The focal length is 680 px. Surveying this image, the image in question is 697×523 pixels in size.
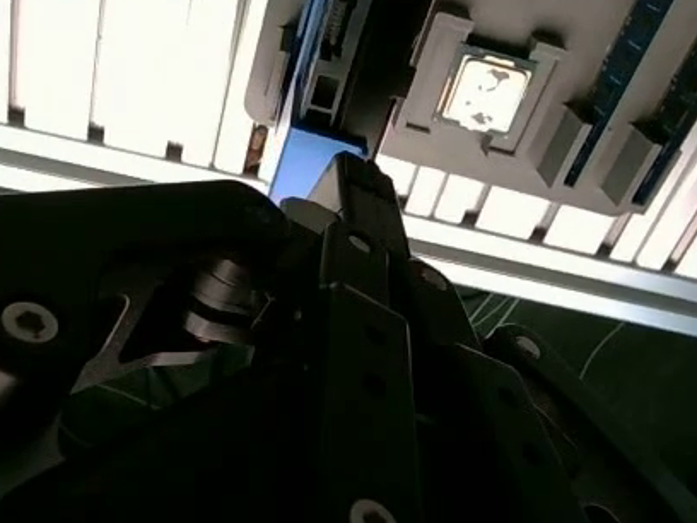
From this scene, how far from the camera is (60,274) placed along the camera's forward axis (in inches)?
3.14

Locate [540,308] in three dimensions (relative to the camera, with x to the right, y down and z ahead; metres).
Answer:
(0.415, 0.102, 1.500)

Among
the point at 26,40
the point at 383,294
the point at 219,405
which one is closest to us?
the point at 219,405

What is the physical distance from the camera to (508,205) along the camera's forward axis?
1.199 feet

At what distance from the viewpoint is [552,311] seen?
1.511m

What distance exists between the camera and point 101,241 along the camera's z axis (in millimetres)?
89

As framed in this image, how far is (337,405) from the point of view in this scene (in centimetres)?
7.9

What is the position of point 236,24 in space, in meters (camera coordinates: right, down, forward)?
(-0.052, -0.109, 0.306)

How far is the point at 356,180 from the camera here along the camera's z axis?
0.150 m

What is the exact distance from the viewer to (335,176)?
0.150 metres

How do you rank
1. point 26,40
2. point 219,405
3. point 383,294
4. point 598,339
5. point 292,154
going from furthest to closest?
point 598,339 → point 26,40 → point 292,154 → point 383,294 → point 219,405

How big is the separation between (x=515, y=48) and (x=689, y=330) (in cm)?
21.6

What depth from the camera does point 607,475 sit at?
106 millimetres

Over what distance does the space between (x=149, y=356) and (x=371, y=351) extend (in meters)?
0.037

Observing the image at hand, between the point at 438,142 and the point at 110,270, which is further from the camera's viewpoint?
the point at 438,142

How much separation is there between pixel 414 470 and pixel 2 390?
0.147 ft

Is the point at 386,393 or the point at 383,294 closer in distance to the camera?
the point at 386,393

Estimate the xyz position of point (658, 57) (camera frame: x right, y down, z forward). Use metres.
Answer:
(0.143, -0.094, 0.318)

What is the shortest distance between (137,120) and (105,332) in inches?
10.16

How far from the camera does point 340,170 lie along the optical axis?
5.97 inches

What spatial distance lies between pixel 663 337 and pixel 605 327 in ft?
0.453

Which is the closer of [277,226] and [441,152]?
[277,226]

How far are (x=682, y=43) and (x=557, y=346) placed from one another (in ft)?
4.340
